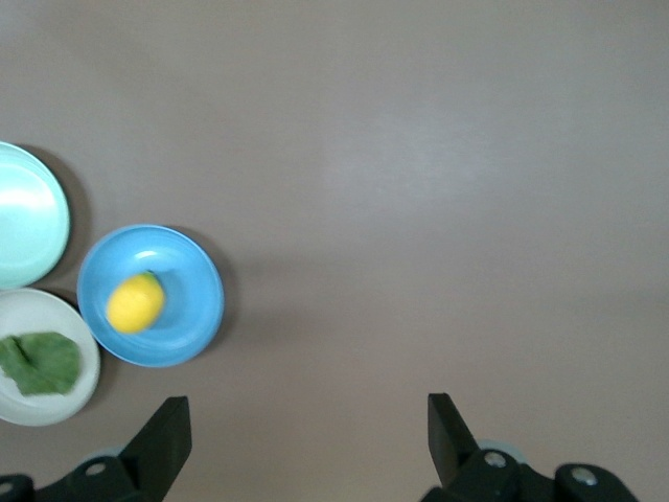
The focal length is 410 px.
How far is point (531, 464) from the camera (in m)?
0.60
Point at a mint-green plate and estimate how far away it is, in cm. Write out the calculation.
Location: (33, 203)
Opposite edges: (35, 157), (35, 280)
Apparent size = 280 - 157 = 123 px
True size ≈ 16.9 cm
Depth = focal length * true size / apparent size = 410 * 16.9 / 123 = 56.3 cm
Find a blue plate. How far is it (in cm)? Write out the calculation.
Location: (133, 250)
Opposite edges: (97, 242), (203, 348)
Apparent size = sqrt((203 - 97)^2 + (348 - 242)^2) = 150 px
True size ≈ 20.5 cm
Depth = focal length * true size / apparent size = 410 * 20.5 / 150 = 56.0 cm
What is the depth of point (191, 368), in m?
0.59
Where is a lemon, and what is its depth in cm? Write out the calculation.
Location: (136, 302)
Opposite edges: (110, 321), (161, 287)
Apparent size = sqrt((161 - 110)^2 + (321 - 287)^2) = 61 px
True size ≈ 7.4 cm
Depth = focal length * true size / apparent size = 410 * 7.4 / 61 = 49.7 cm
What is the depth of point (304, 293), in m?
0.57
